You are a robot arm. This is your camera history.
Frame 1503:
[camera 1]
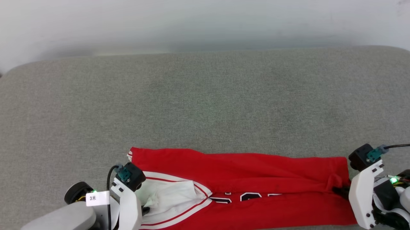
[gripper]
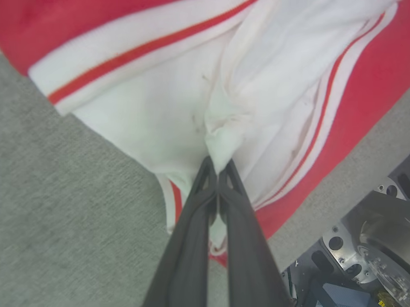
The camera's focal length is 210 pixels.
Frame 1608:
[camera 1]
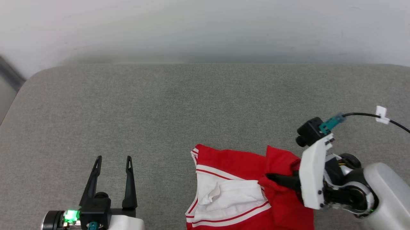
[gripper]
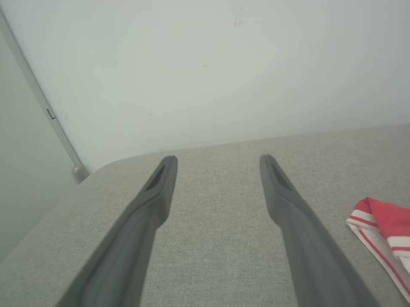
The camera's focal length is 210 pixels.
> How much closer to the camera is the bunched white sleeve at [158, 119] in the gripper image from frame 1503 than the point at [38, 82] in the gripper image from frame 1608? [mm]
632
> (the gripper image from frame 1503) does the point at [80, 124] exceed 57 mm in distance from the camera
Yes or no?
Yes
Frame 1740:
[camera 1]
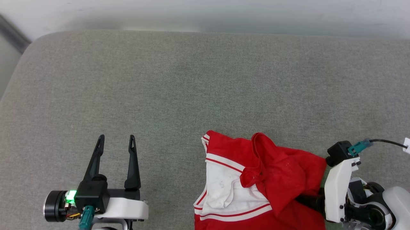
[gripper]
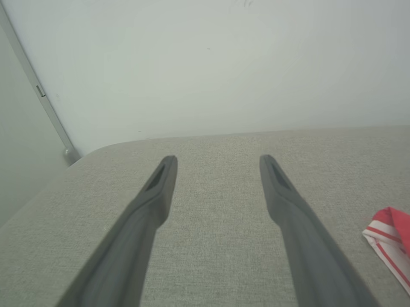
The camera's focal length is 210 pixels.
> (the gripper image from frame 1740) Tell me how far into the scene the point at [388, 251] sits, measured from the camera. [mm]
177
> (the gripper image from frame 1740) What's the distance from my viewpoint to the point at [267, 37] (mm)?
510
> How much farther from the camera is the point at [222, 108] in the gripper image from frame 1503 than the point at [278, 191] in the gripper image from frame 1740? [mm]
25
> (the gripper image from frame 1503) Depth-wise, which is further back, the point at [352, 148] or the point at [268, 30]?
point at [352, 148]
